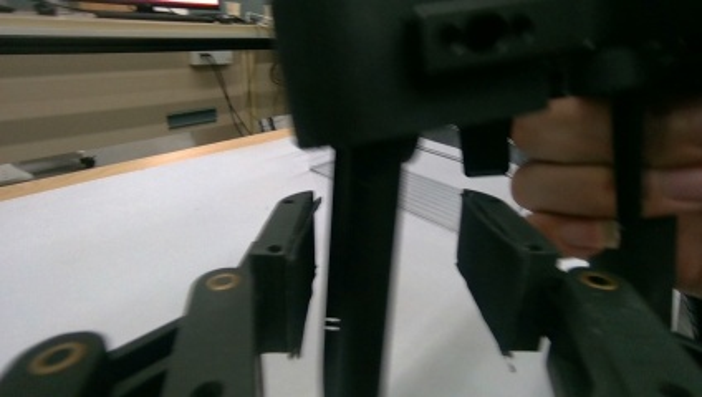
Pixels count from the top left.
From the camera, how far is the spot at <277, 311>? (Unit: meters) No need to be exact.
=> 0.09 m.
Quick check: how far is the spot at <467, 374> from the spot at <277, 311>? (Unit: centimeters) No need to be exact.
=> 16 cm.
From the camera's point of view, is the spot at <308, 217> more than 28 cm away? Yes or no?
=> No.
